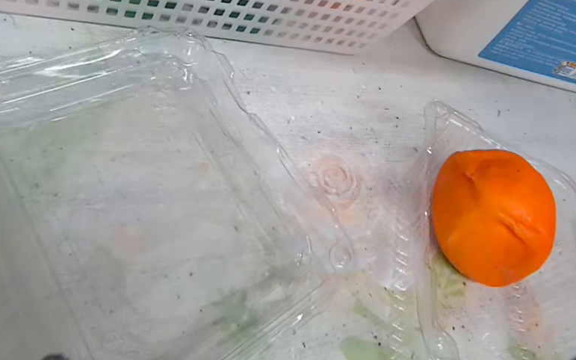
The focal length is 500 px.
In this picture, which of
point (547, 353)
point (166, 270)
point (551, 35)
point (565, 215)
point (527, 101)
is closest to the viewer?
point (166, 270)

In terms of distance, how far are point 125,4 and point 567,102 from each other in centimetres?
46.3

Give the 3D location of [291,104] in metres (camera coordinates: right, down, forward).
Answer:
(0.003, -0.051, 0.346)

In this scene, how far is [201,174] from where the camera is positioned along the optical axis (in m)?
0.288

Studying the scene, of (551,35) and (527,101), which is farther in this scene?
(527,101)

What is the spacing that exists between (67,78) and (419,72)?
0.939 ft

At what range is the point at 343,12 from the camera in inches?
13.33

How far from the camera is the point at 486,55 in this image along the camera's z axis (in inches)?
18.21

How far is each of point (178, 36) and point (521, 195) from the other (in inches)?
9.32

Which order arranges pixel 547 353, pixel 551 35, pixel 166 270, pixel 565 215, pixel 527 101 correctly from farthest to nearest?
1. pixel 527 101
2. pixel 551 35
3. pixel 565 215
4. pixel 547 353
5. pixel 166 270

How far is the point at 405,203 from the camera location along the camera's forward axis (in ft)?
1.120

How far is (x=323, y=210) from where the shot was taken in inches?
12.18

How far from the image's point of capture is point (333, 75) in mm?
383

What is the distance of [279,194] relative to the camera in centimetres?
30.3

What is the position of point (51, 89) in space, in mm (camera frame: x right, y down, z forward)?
(-126, -48, 277)

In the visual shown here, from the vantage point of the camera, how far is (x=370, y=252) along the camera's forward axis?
1.011 ft

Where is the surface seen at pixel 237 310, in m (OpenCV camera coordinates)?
(-0.023, 0.057, 0.258)

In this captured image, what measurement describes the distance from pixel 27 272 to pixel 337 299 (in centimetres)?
14.9

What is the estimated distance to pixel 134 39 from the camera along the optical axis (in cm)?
31.6

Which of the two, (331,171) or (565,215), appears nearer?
(331,171)

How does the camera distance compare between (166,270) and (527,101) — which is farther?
(527,101)

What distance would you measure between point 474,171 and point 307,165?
0.343ft

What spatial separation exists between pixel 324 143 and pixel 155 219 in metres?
0.125
